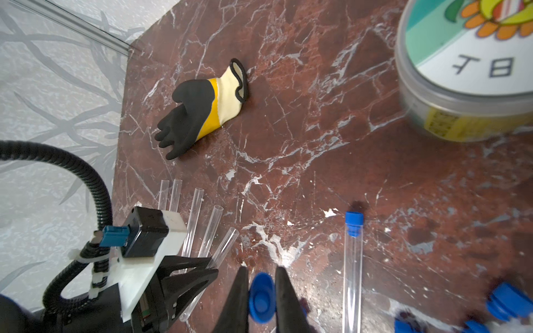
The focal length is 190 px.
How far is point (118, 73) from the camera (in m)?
0.65
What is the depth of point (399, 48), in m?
0.10
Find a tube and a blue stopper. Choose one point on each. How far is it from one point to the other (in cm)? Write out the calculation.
Tube: pixel (176, 185), depth: about 37.5 cm
Blue stopper: pixel (354, 219), depth: about 17.5 cm
Gap in the image plane: about 25.5 cm
Depth gap = 37.5 - 17.5 = 20.0 cm
Total distance = sqrt(gap in the image plane^2 + depth gap^2) = sqrt(25.5^2 + 20.0^2) = 32.4 cm
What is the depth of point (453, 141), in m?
0.15
